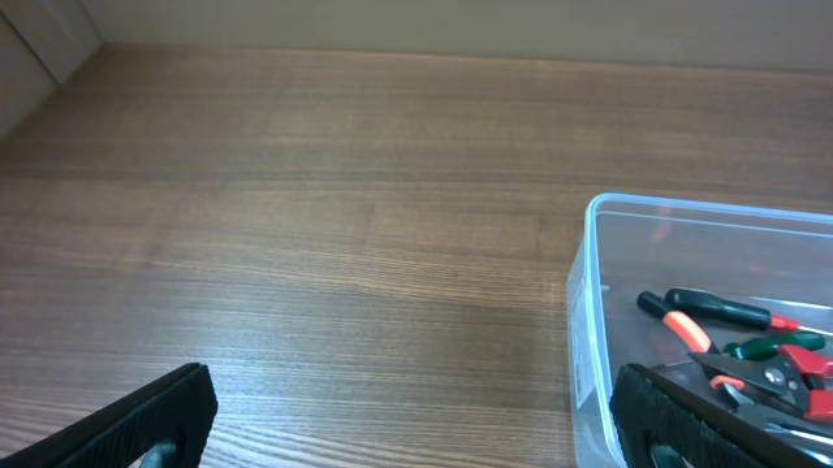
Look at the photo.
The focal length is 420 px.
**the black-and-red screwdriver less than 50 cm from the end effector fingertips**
yep

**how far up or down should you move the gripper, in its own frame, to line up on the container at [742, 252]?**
down by 8.9 cm

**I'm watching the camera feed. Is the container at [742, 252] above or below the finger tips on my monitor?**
above

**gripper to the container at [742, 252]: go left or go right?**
right

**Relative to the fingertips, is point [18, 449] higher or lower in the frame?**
lower

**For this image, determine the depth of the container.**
33.7 cm

